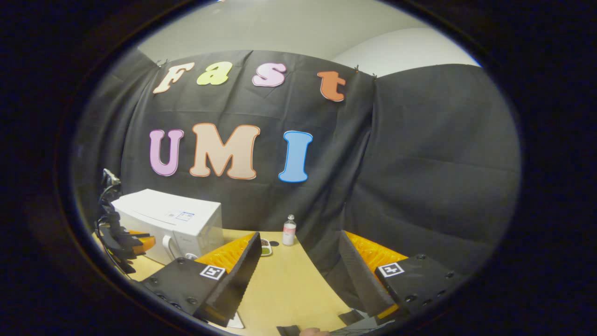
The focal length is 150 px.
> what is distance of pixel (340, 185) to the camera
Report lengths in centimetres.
91.7 cm.
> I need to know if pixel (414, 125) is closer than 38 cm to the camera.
No.
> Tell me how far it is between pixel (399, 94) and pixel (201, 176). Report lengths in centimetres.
126.2 cm.
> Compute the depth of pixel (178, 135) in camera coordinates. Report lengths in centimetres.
59.0 cm.
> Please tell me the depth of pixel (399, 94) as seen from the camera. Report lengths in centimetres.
63.3 cm.
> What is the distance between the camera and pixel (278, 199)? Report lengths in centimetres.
83.8 cm.
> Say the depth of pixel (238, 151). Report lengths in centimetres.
73.4 cm.
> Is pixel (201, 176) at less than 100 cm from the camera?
Yes.
